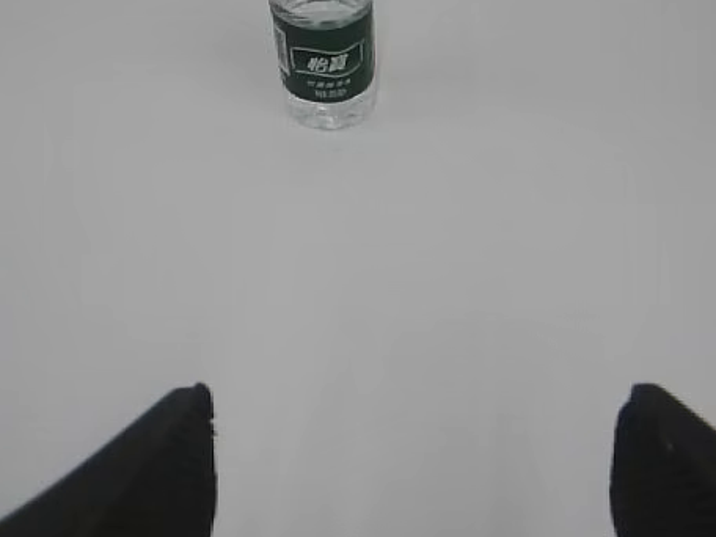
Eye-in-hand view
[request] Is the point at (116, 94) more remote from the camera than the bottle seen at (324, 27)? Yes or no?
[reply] yes
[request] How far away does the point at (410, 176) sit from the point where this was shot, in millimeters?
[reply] 464 millimeters
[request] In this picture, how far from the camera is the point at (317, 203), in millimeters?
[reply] 451 millimeters
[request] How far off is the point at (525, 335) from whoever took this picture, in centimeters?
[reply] 39.7 centimeters
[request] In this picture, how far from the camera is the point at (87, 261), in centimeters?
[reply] 42.4 centimeters
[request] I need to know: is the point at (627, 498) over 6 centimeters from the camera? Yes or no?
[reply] yes
